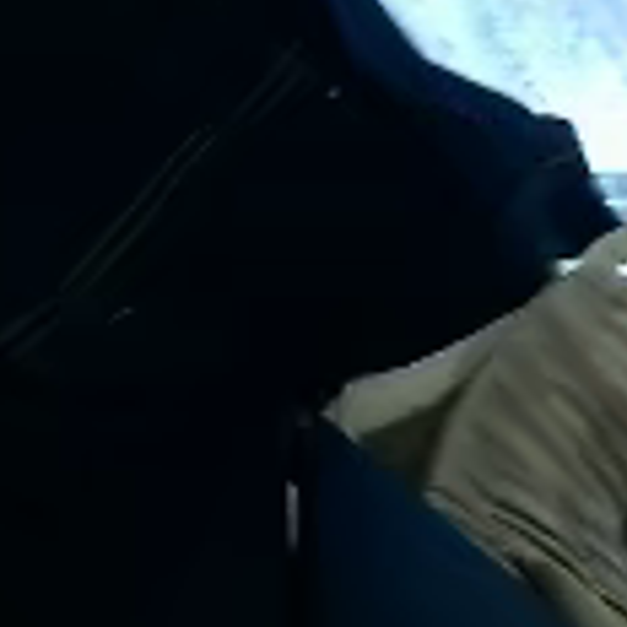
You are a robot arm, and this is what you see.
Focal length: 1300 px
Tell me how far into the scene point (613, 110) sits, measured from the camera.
41.2 cm
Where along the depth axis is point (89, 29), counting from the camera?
39.6 cm
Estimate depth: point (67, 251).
38.0 cm
